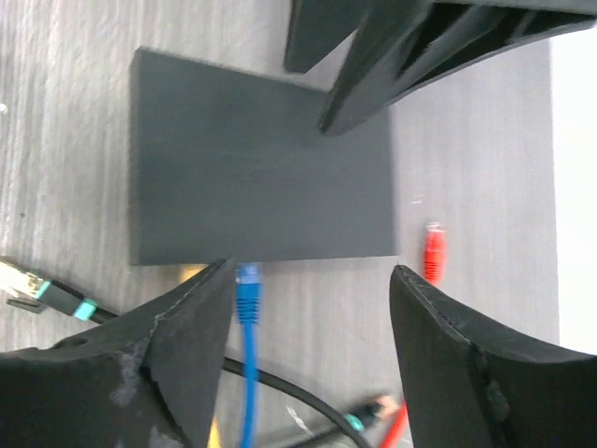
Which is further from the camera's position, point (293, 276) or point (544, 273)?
point (544, 273)

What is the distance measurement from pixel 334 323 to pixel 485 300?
16.4 cm

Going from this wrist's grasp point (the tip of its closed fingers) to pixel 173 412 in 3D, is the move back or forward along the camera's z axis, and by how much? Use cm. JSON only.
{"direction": "back", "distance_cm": 6.0}

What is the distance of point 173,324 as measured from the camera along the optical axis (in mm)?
90

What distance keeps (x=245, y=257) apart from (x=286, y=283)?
0.049m

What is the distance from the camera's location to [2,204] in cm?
17.6

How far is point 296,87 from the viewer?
22.8 cm

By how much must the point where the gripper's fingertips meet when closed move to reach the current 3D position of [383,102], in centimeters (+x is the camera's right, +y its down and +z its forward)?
(3.3, -7.1, 2.5)

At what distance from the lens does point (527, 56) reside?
1.357 ft

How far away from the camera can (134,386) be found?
0.234ft

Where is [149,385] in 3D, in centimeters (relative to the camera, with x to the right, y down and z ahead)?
(-2.8, 3.1, 7.7)

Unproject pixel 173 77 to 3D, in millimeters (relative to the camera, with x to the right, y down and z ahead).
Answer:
(-58, -69, 193)

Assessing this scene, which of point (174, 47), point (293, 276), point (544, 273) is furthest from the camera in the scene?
point (544, 273)

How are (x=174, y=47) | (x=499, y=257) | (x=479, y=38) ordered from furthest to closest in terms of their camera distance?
(x=499, y=257)
(x=174, y=47)
(x=479, y=38)

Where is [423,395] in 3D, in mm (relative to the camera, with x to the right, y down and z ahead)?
(32, 44, 101)

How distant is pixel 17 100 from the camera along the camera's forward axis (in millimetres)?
182

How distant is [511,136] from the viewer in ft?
1.269

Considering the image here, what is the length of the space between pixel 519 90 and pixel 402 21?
339 mm

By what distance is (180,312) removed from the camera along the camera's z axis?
0.317ft

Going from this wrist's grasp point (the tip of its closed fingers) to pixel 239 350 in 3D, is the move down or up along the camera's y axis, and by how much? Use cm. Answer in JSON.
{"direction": "down", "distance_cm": 5.3}

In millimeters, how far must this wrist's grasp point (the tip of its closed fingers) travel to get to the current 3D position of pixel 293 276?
100

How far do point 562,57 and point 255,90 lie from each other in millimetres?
428

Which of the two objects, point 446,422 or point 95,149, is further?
point 95,149

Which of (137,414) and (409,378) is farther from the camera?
(409,378)

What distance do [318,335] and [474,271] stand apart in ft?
0.545

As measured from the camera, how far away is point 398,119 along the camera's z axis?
305mm

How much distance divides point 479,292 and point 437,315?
0.927 ft
